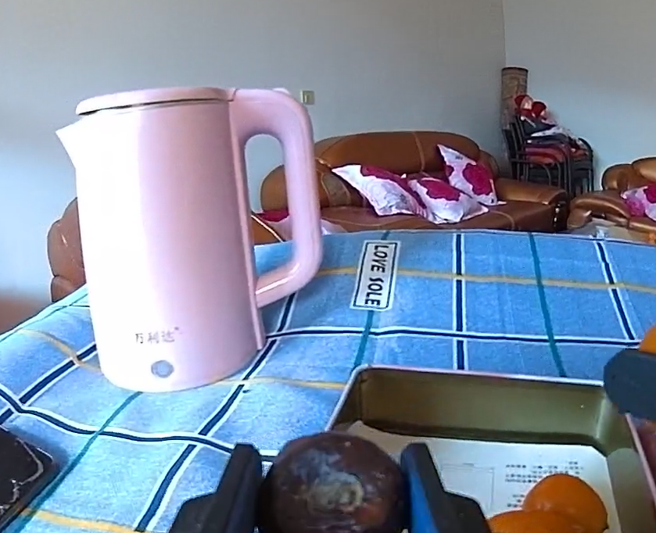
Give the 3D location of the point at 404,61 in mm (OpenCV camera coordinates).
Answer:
(552, -1529, 3275)

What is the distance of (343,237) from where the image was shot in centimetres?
50.4

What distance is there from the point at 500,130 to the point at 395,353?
4390 millimetres

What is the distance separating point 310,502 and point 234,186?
0.915 feet

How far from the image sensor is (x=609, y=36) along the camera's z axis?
3.408 metres

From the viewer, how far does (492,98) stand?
4109 mm

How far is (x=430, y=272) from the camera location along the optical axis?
44.3 cm

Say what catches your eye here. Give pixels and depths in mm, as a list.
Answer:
- tin tray [489, 400]: 248 mm
- dark fruit [331, 506]: 95 mm

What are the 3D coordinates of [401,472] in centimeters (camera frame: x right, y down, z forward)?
(1.8, 4.8, 10.5)

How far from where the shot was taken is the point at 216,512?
0.272 ft

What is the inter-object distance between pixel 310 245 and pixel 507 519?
26.1 centimetres

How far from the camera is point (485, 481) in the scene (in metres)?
0.222

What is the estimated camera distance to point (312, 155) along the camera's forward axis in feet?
1.164

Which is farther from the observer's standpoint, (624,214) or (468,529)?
(624,214)

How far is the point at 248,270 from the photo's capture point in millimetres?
367

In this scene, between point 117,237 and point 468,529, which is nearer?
point 468,529

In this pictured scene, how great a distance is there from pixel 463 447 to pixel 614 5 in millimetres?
4667

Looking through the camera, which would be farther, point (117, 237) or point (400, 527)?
point (117, 237)
